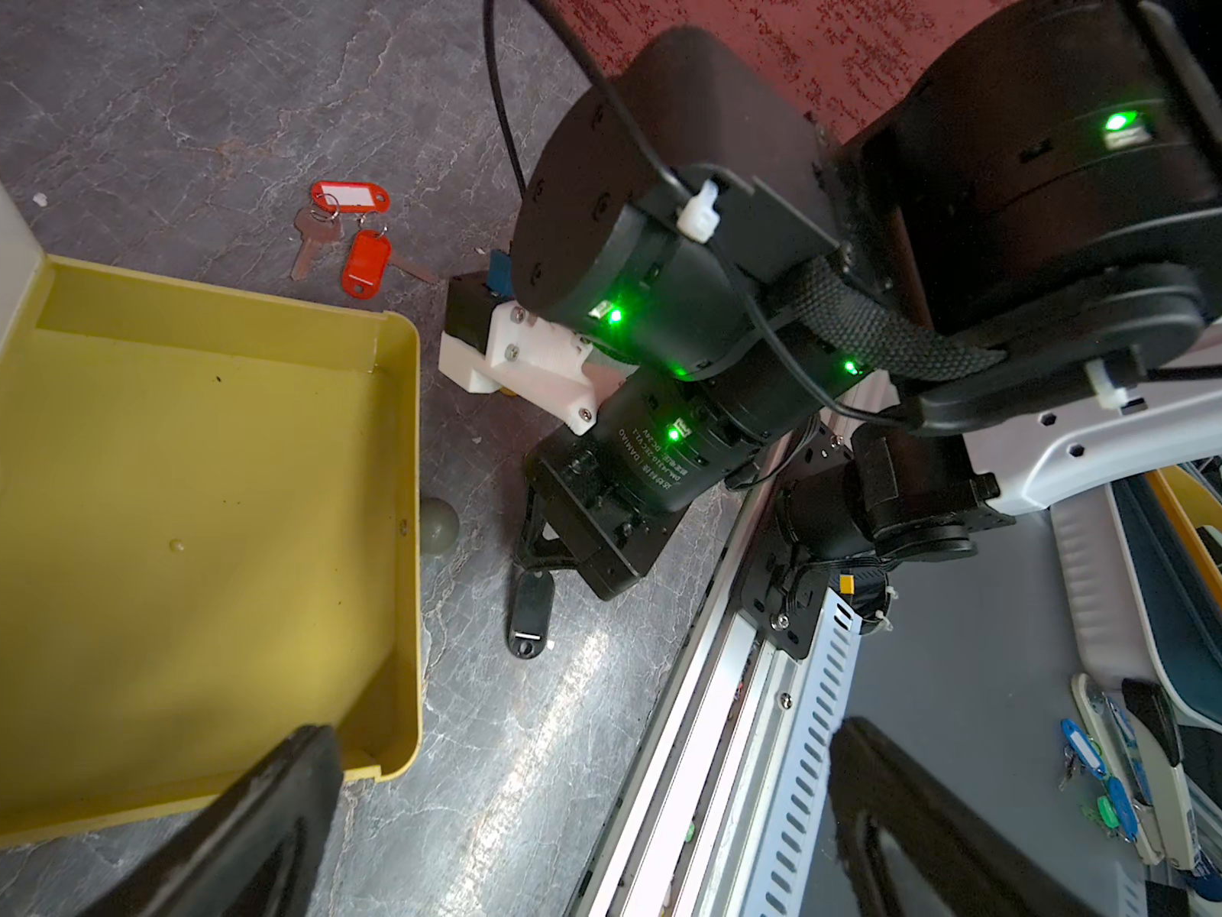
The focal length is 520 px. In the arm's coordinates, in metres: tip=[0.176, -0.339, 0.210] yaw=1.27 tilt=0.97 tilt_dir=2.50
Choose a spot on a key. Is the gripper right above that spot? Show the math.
Key: at (320, 227)
Going straight down, the gripper lands at: (430, 720)
Offset right in the image ≈ -0.089 m
Offset up in the image ≈ 0.262 m
Image right, in the arm's axes = (cos(yaw), sin(yaw)) = (cos(1.27), sin(1.27)) = (0.296, 0.955)
Image up, in the arm's axes = (-sin(yaw), cos(yaw)) = (-0.955, 0.296)
Move = offset right × image right + offset up × image up = -0.089 × (0.296, 0.955) + 0.262 × (-0.955, 0.296) = (-0.277, -0.007) m
Goal = tip + move = (0.176, -0.339) + (-0.277, -0.007) = (-0.101, -0.346) m
Distance to move = √((-0.277)² + (-0.007)²) = 0.277 m
Lined up (within 0.02 m)? 0.277 ≥ 0.02, so no
